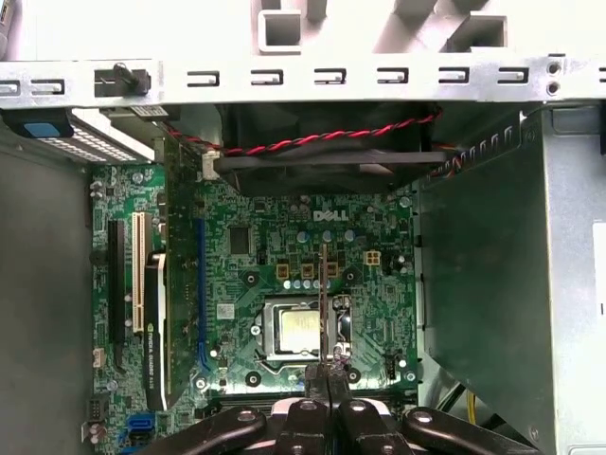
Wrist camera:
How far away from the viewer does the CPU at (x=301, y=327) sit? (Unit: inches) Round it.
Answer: 11 in
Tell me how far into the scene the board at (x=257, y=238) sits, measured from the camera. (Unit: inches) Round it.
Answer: 11 in
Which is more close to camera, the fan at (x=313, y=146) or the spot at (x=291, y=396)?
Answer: the fan at (x=313, y=146)
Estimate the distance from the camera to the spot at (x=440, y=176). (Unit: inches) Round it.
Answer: 10 in
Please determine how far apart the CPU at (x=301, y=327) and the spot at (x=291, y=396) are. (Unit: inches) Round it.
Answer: 2 in
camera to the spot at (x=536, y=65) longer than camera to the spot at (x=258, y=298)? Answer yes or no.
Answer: no
